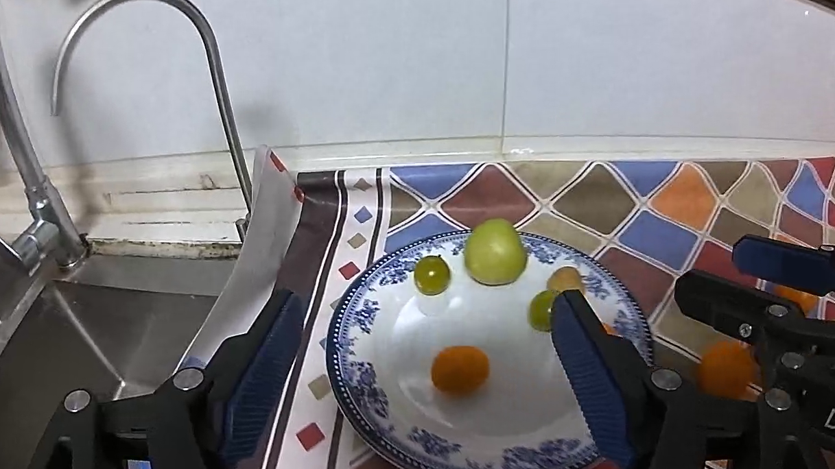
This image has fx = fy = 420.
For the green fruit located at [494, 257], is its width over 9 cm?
no

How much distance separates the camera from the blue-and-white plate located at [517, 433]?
About 208 mm from the camera.

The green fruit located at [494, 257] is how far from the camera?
Roughly 295 mm from the viewpoint.

